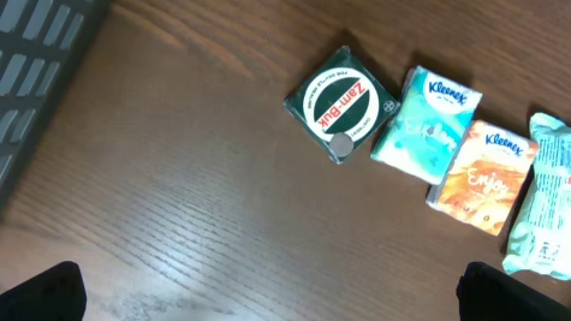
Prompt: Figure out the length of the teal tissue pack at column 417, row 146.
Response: It comes to about 7.2 cm.

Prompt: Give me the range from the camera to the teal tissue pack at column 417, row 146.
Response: Somewhere near 28.0 cm.

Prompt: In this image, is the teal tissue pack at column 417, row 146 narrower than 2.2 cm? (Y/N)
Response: N.

